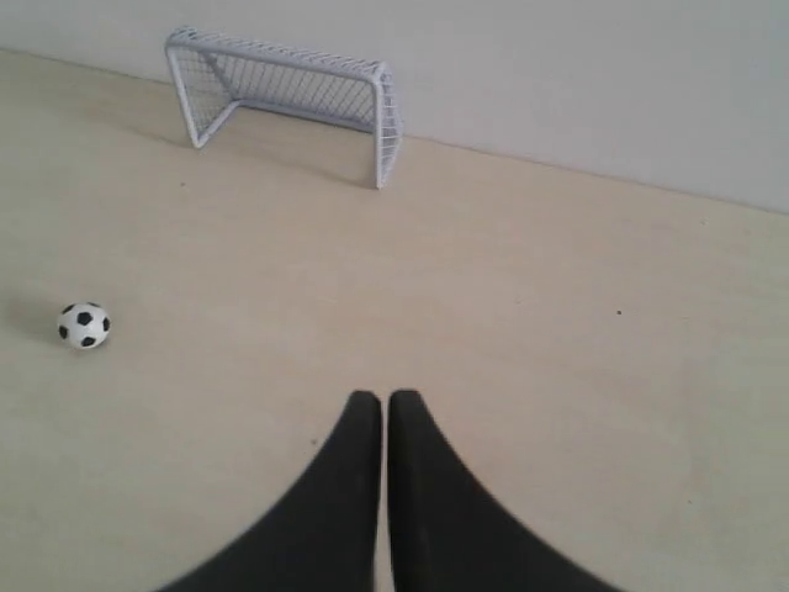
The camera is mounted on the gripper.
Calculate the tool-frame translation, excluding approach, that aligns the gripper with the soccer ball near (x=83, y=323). left 220 millimetres; down 120 millimetres
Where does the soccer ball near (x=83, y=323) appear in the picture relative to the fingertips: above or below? above
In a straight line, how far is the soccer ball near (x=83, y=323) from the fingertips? 394 millimetres
